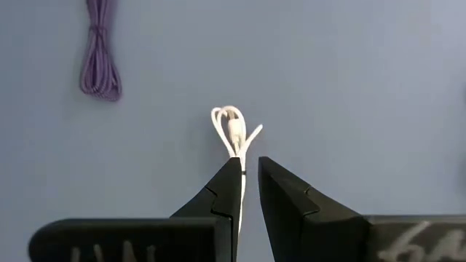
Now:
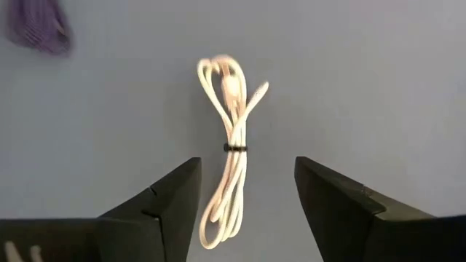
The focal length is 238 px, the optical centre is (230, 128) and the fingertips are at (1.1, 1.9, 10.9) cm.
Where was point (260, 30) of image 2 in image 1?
[257, 87]
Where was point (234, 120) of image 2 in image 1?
[236, 151]
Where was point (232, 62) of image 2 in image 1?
[236, 110]
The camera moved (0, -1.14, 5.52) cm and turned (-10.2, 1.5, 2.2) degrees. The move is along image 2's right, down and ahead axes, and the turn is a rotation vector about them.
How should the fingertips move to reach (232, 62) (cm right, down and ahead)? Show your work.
Same point in image 1: (236, 110)
Lens distortion: small
Without the rotation = (236, 110) rotated by (10.2, -1.5, -2.2) degrees = (228, 66)
Disparity in x = 228 - 232 = -4 px, too small to triangulate
Estimated depth ~ 16.2 cm
Right of the camera = (x - centre x) * depth / focal length = (232 - 230) * 16.2 / 238 = 0.1 cm
Down from the camera = (y - centre y) * depth / focal length = (62 - 128) * 16.2 / 238 = -4.5 cm
Offset = (right, down, depth) - fingertips = (0.1, -4.5, 16.2) - (1.1, 1.9, 10.9) = (-1.0, -6.4, 5.3) cm
Would the fingertips close on that exact spot? no
